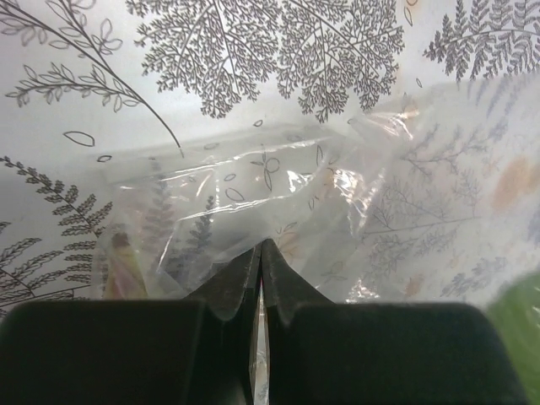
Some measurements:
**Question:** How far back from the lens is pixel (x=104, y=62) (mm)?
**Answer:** 99 millimeters

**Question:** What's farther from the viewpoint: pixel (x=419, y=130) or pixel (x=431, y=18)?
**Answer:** pixel (x=419, y=130)

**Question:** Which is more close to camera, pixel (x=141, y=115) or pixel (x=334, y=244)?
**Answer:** pixel (x=141, y=115)

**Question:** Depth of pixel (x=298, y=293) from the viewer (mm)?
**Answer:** 85 millimeters

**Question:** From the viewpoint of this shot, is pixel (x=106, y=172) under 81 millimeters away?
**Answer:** no

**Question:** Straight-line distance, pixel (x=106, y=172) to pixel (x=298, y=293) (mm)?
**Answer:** 74 millimeters

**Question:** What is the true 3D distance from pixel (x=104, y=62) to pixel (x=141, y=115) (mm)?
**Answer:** 18 millimeters

